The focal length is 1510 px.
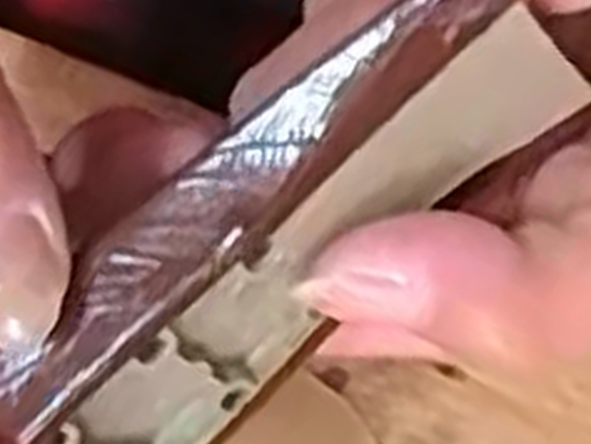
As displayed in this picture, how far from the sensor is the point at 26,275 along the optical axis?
0.659 ft

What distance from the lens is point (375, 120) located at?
207 mm

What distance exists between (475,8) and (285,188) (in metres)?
0.035

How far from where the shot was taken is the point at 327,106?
0.206 m

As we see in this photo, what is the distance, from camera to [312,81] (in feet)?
0.677

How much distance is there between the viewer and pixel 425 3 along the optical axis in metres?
0.200

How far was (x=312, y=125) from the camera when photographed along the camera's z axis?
0.678 feet

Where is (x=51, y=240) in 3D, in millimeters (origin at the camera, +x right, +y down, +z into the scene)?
(-33, 3, 204)

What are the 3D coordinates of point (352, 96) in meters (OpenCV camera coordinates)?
(0.008, -0.017, 0.205)

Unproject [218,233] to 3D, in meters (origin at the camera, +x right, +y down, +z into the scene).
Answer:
(-0.011, 0.002, 0.209)

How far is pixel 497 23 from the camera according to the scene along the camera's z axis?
0.203 m

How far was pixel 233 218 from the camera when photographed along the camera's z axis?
0.209 metres

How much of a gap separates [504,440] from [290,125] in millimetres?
111

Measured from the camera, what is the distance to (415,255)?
20.9 cm
